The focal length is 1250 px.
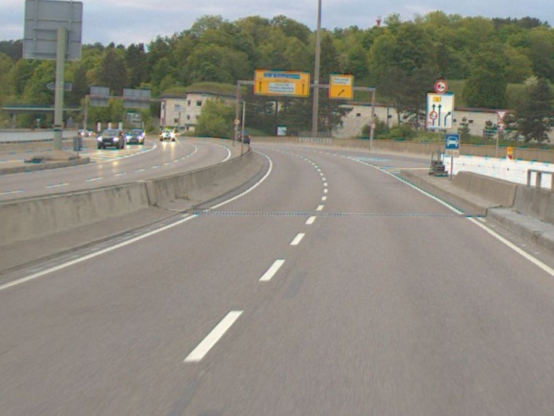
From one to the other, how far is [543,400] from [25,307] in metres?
6.37

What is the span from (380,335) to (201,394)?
10.0 ft

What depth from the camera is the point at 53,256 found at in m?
18.4

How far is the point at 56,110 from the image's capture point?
67665 millimetres

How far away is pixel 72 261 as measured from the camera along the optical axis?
59.4 feet

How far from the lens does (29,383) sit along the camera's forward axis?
8639 millimetres

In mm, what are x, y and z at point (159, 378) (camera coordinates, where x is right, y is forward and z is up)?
(-797, 8823, -1116)

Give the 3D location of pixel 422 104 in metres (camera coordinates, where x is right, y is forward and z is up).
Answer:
(6.81, 58.00, 4.62)

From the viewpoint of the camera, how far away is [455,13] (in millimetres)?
57777

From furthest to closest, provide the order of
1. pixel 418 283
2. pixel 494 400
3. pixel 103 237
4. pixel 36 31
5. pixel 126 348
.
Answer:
pixel 36 31
pixel 103 237
pixel 418 283
pixel 126 348
pixel 494 400

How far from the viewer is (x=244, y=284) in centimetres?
1503

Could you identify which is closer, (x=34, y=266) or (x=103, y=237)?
(x=34, y=266)

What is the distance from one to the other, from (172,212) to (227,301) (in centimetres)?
1707

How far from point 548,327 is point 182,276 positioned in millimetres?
6052

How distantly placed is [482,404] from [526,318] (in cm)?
426

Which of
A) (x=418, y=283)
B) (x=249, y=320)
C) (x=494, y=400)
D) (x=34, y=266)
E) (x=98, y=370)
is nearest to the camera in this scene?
(x=494, y=400)

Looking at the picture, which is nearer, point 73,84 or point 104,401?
point 104,401

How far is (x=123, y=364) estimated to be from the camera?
9461mm

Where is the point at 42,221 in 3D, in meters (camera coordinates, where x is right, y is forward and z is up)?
(-3.73, 20.76, -0.19)

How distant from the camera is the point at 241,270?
16.8m

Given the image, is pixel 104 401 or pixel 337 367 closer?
pixel 104 401

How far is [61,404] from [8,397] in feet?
1.59

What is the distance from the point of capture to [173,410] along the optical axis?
7767 mm
